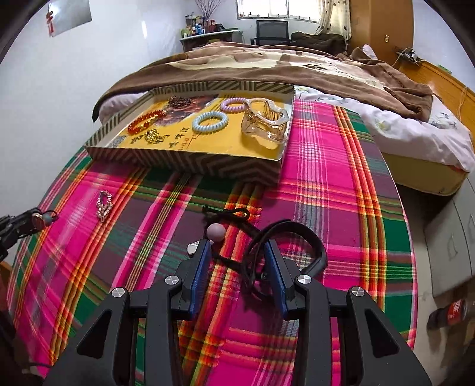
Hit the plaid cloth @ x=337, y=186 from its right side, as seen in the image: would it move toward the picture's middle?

Yes

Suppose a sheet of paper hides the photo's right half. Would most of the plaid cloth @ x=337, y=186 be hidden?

Yes

